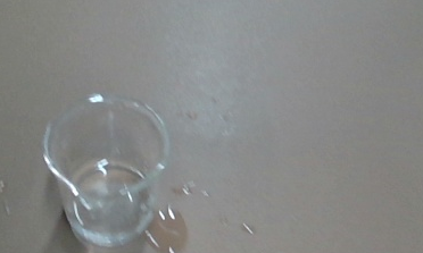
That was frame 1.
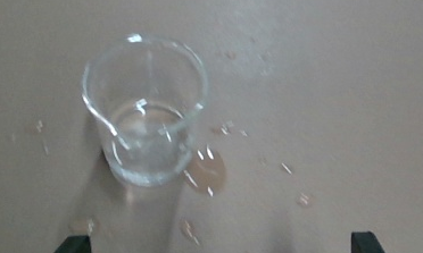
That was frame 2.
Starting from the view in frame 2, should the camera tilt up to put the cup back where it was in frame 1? yes
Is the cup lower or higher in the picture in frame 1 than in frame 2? lower
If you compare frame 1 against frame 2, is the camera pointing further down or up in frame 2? down
